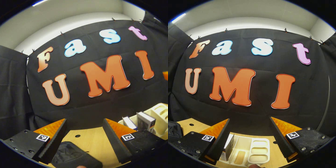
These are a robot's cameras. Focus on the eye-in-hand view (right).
distance from camera to the spot at pixel <191, 80>?
Answer: 60.1 cm
If I'm looking through this camera, how far away is the spot at pixel <226, 55>?
Answer: 60.1 cm
How far is the spot at pixel <191, 87> from me, looking through this camera?
Answer: 59.5 cm
Please give distance of the spot at pixel <191, 87> from the spot at pixel <226, 55>.
Answer: 52.1 cm
